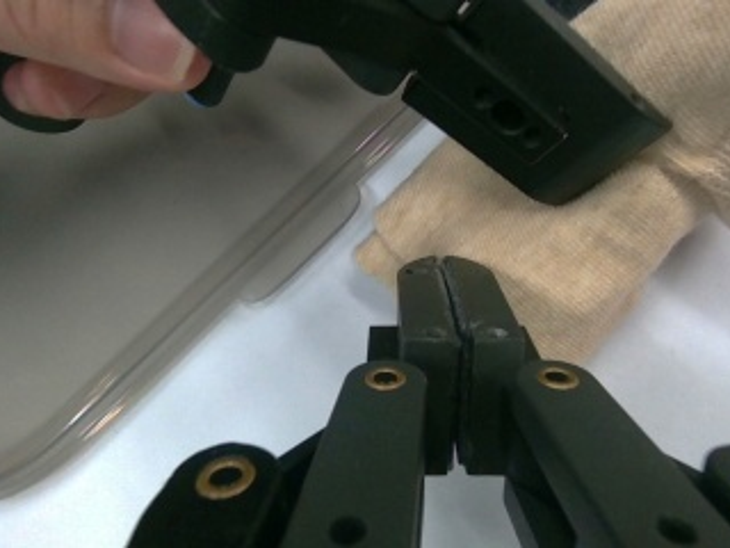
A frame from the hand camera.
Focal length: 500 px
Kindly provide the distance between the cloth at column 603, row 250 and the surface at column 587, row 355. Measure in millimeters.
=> 24 mm.
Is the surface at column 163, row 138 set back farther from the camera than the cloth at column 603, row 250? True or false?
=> True.
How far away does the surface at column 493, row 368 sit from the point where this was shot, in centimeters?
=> 6.9 cm.
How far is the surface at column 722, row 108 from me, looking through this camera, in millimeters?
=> 78 mm.
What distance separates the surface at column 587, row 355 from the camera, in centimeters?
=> 10.2 cm.
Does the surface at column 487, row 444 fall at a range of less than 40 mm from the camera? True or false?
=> False.
